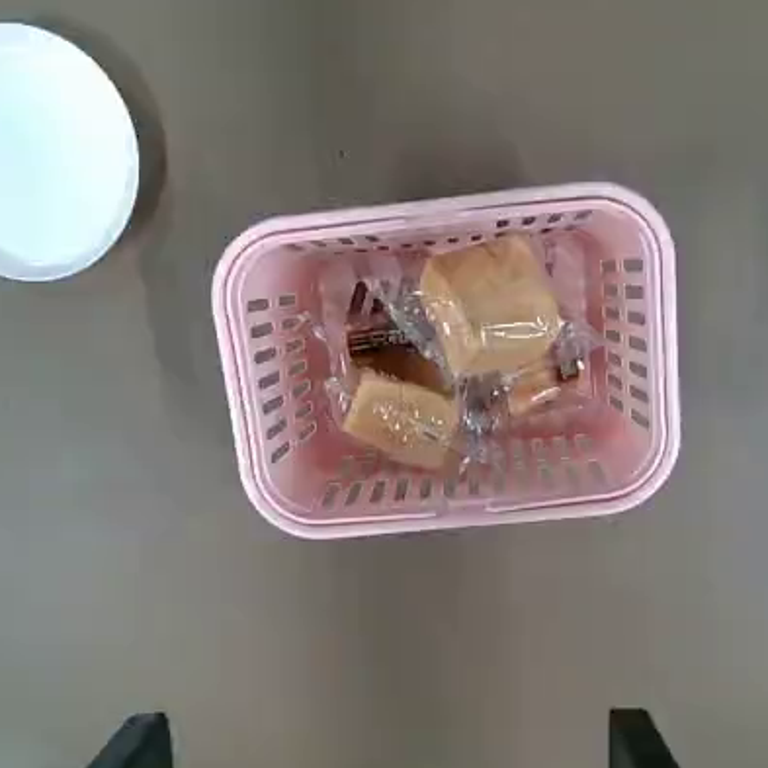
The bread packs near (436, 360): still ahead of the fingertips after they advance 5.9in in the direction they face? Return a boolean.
true
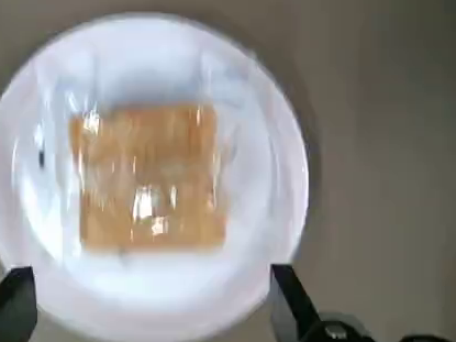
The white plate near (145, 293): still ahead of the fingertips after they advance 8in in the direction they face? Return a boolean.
false
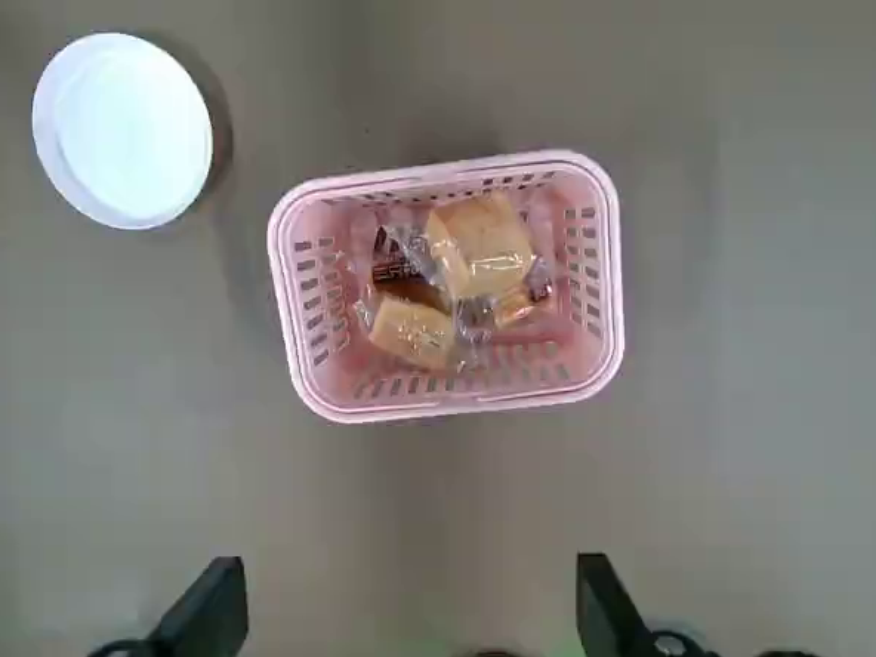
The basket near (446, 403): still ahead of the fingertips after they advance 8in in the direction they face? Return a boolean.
true
